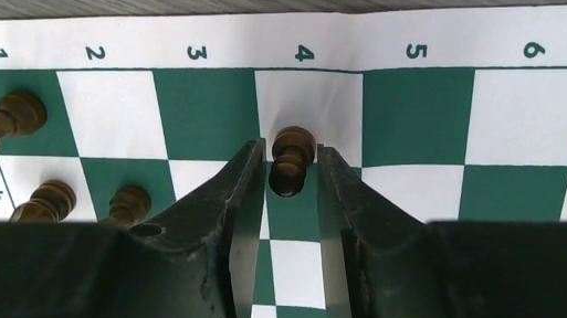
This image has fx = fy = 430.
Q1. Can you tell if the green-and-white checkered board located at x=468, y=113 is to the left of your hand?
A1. no

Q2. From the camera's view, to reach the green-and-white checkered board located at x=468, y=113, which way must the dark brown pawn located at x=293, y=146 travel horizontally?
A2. right

